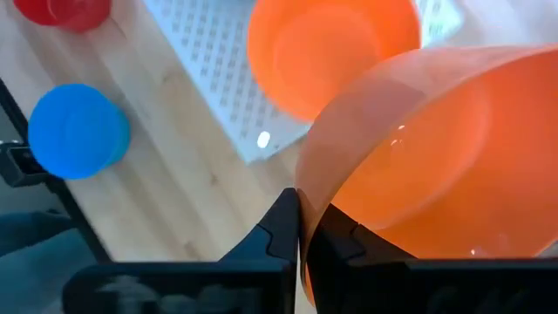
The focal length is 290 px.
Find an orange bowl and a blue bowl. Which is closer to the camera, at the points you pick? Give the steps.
Orange bowl: pixel (410, 166), depth ≈ 13.7 cm
Blue bowl: pixel (78, 129), depth ≈ 38.9 cm
Depths: 13.7 < 38.9
Answer: orange bowl
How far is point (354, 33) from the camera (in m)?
0.218
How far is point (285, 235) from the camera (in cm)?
6.9
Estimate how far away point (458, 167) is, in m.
0.140
